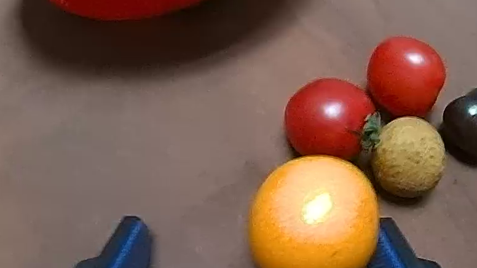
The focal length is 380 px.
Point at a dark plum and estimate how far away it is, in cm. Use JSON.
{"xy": [476, 122], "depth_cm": 14.2}
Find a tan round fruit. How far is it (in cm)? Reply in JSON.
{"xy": [407, 155], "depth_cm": 13.1}
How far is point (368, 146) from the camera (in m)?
0.140
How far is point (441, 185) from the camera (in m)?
0.157
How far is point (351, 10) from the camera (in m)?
0.226
